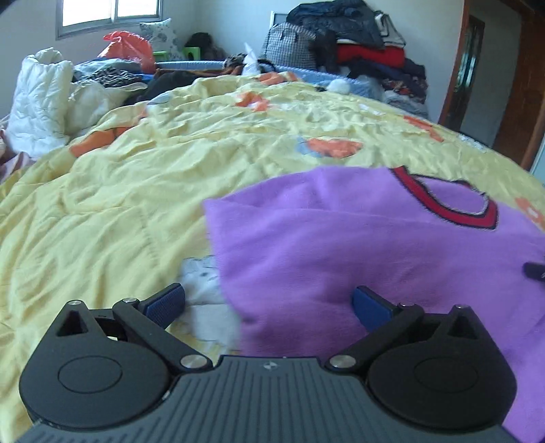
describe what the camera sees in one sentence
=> A purple top is laid out on a yellow flowered bedspread in front of a black gripper, with piles of clothes and bags in the background.
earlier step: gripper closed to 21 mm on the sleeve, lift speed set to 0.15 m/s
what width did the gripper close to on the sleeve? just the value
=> 21 mm
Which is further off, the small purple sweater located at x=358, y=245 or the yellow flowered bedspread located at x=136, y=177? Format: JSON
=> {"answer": "yellow flowered bedspread"}
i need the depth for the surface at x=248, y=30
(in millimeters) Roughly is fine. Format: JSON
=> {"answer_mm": 2032}
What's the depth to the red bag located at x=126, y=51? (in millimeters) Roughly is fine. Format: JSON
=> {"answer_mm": 872}
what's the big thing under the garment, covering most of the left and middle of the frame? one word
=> Bedspread
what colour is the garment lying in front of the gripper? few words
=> Purple, with dark red trim
